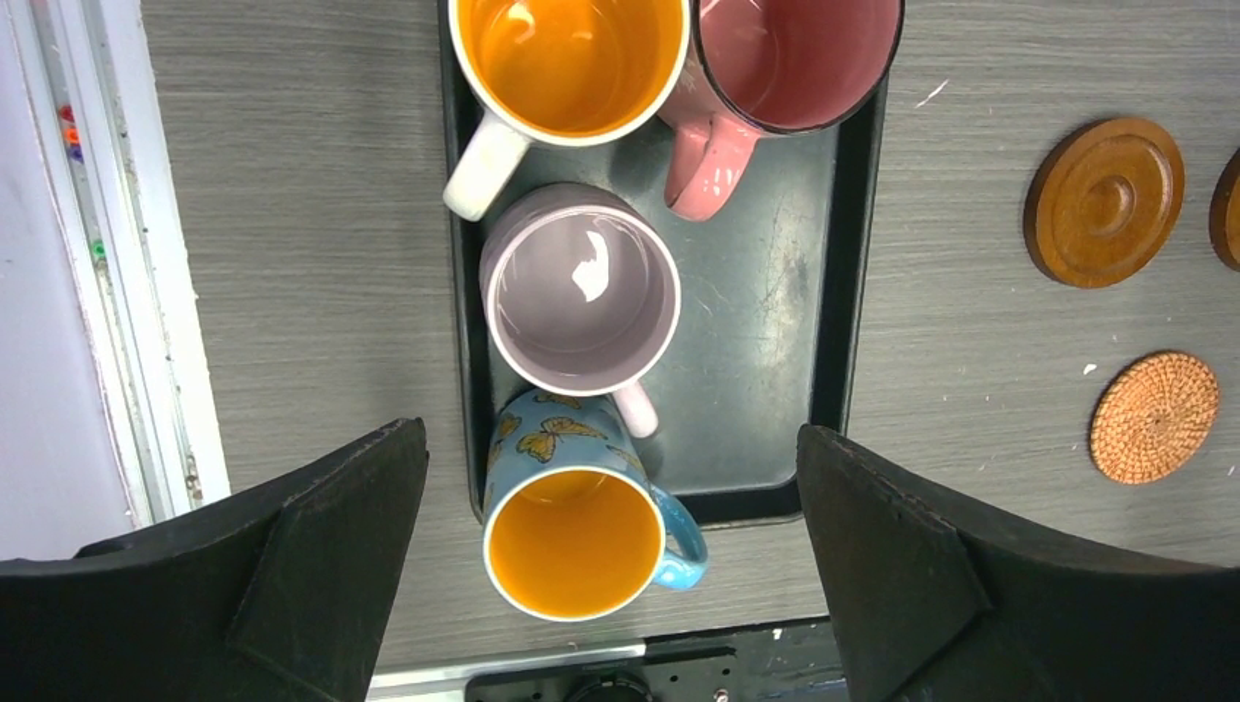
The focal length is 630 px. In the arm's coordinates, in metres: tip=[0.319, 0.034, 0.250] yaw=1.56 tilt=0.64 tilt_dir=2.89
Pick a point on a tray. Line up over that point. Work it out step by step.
Tray: pixel (750, 376)
Spot straight below the gripper: (546, 288)
Error right in the image ≈ 0.132 m
Error up in the image ≈ -0.063 m
Image right, in the arm's axes = (cos(yaw), sin(yaw)) = (cos(1.56), sin(1.56)) = (0.011, 1.000)
Image up, in the arm's axes = (-sin(yaw), cos(yaw)) = (-1.000, 0.011)
Move = error right × image right + error up × image up = 0.132 × (0.011, 1.000) + (-0.063) × (-1.000, 0.011) = (0.064, 0.131) m
New position = tip + move = (0.319, 0.034) + (0.064, 0.131) = (0.383, 0.165) m
Length of the move = √(0.064² + 0.131²) = 0.146 m
Lined up to begin with (within 0.02 m)? 0.146 ≥ 0.02, so no
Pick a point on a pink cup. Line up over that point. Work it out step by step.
Pink cup: pixel (790, 57)
Spot straight below the gripper: (546, 288)
Error right in the image ≈ 0.130 m
Error up in the image ≈ 0.123 m
Image right, in the arm's axes = (cos(yaw), sin(yaw)) = (cos(1.56), sin(1.56)) = (0.011, 1.000)
Image up, in the arm's axes = (-sin(yaw), cos(yaw)) = (-1.000, 0.011)
Move = error right × image right + error up × image up = 0.130 × (0.011, 1.000) + 0.123 × (-1.000, 0.011) = (-0.122, 0.131) m
New position = tip + move = (0.319, 0.034) + (-0.122, 0.131) = (0.197, 0.165) m
Length of the move = √((-0.122)² + 0.131²) = 0.179 m
Lined up to begin with (within 0.02 m)? 0.179 ≥ 0.02, so no
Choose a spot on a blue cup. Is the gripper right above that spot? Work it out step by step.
Blue cup: pixel (579, 518)
Spot straight below the gripper: (546, 288)
Error right in the image ≈ 0.012 m
Error up in the image ≈ -0.126 m
Image right, in the arm's axes = (cos(yaw), sin(yaw)) = (cos(1.56), sin(1.56)) = (0.011, 1.000)
Image up, in the arm's axes = (-sin(yaw), cos(yaw)) = (-1.000, 0.011)
Move = error right × image right + error up × image up = 0.012 × (0.011, 1.000) + (-0.126) × (-1.000, 0.011) = (0.126, 0.011) m
New position = tip + move = (0.319, 0.034) + (0.126, 0.011) = (0.445, 0.045) m
Length of the move = √(0.126² + 0.011²) = 0.126 m
Lined up (within 0.02 m)? 0.126 ≥ 0.02, so no
